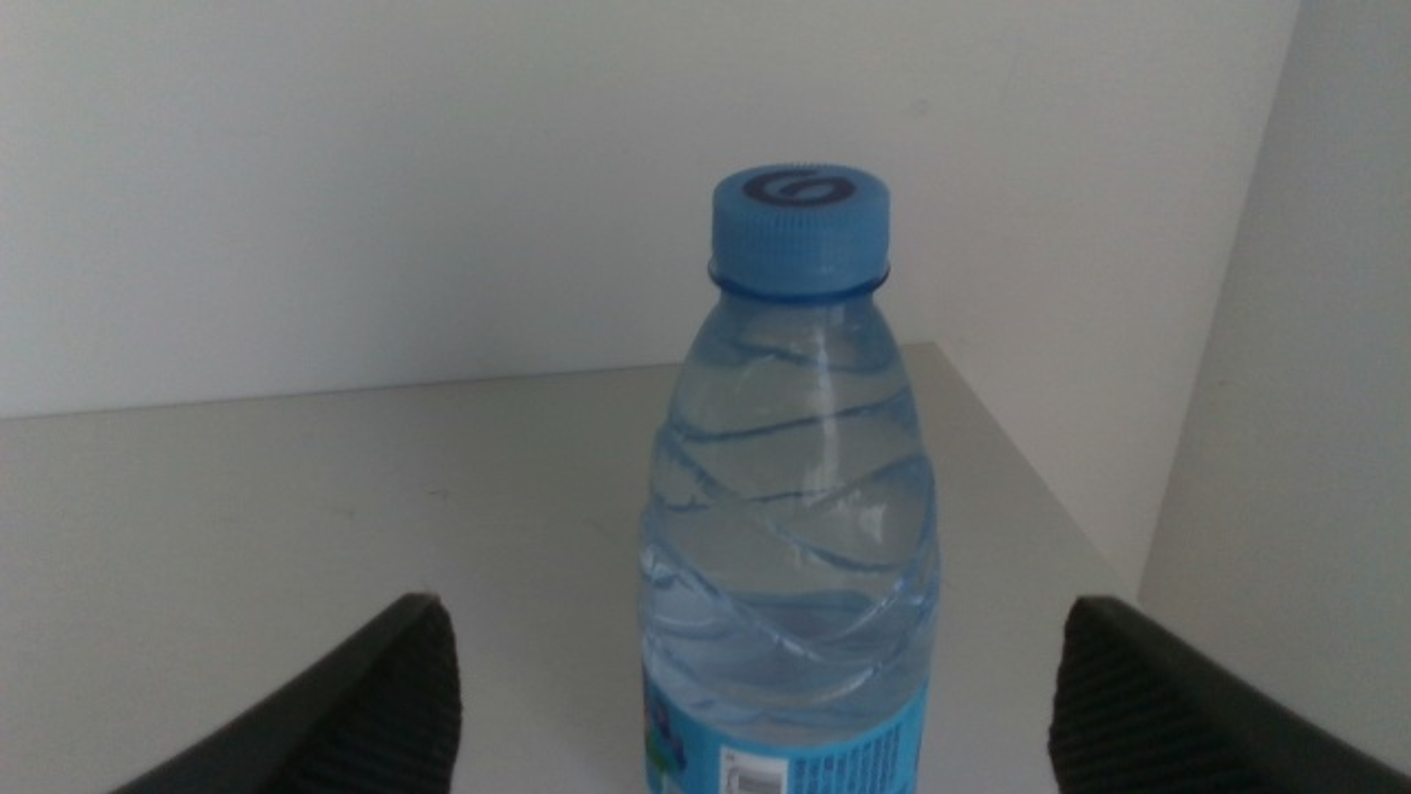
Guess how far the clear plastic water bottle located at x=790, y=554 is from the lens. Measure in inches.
About 7.7 inches.
